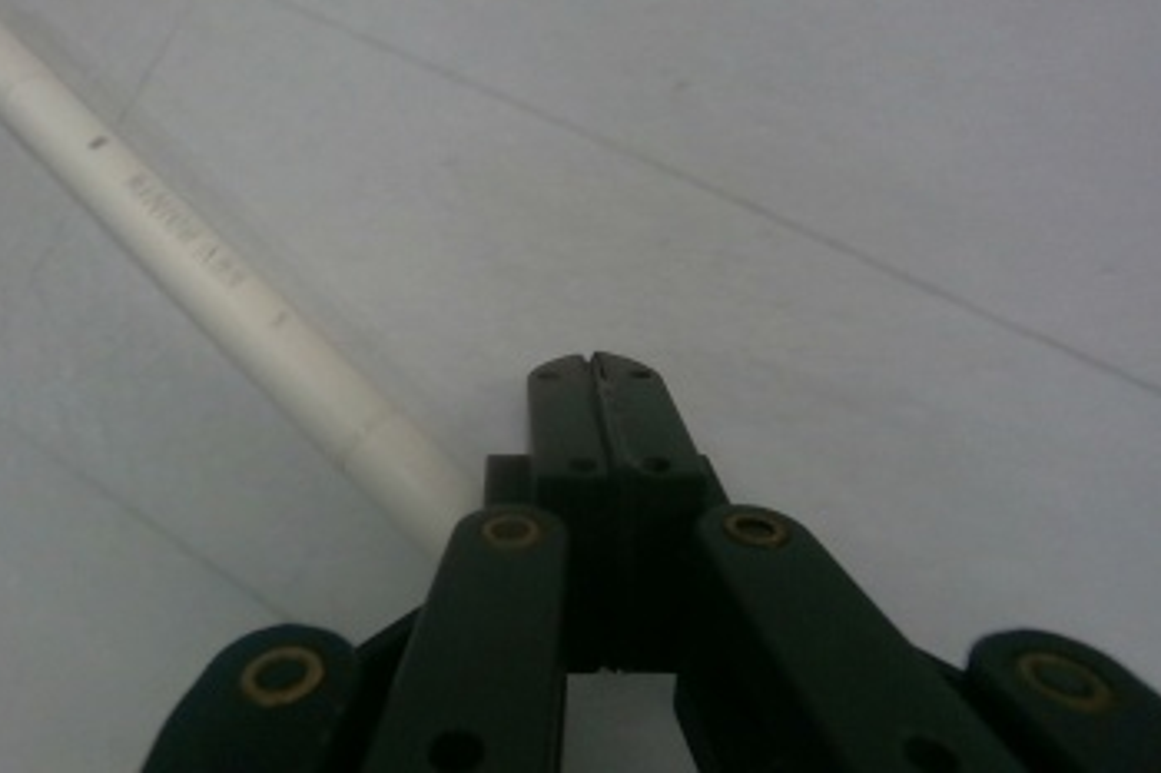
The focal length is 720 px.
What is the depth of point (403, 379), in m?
0.122
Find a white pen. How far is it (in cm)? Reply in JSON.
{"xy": [187, 260], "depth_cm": 13.1}
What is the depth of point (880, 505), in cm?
10.8
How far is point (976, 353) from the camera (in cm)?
10.9
